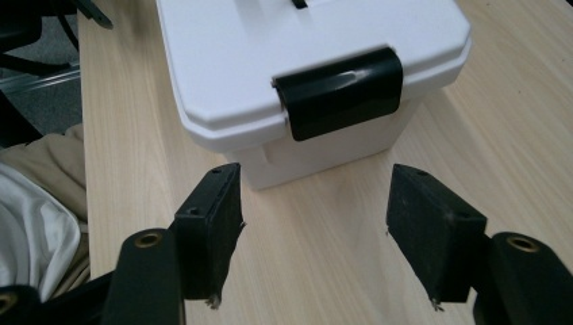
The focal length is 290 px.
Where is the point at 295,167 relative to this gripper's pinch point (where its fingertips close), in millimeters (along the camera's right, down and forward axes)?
(-1, -2, 142)

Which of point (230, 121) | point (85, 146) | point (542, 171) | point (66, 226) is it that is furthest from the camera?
point (66, 226)

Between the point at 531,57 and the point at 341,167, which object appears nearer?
the point at 341,167

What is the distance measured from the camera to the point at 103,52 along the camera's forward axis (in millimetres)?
376

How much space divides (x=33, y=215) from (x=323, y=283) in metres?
0.36

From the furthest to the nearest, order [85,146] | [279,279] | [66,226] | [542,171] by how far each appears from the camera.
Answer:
[66,226], [85,146], [542,171], [279,279]

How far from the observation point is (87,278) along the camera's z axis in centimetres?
36.0

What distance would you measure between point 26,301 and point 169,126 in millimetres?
287

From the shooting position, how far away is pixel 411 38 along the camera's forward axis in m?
0.17

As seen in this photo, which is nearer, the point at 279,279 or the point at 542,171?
the point at 279,279

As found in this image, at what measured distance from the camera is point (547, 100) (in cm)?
30.9

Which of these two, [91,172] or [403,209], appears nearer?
[403,209]

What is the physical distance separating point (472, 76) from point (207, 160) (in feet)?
1.00

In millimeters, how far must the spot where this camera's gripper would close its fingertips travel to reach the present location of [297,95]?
61

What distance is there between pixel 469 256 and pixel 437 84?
139 millimetres

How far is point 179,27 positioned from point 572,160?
0.36 meters

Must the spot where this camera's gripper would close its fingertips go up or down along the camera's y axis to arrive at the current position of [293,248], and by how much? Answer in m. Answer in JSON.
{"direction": "down", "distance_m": 0.071}

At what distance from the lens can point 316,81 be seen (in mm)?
159

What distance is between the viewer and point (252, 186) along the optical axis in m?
0.27

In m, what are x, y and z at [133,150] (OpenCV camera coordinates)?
(-0.165, -0.012, 0.315)

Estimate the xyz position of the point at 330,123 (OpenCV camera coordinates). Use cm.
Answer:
(2.5, -2.2, 16.8)

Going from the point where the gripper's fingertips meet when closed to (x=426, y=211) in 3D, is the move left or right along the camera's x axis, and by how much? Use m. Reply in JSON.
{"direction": "right", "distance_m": 0.029}

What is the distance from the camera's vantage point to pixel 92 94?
1.146ft

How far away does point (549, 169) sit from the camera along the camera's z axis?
0.28 meters

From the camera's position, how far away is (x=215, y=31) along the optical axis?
175 millimetres

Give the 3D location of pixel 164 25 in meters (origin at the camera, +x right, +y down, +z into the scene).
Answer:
(-0.077, -0.086, 0.184)
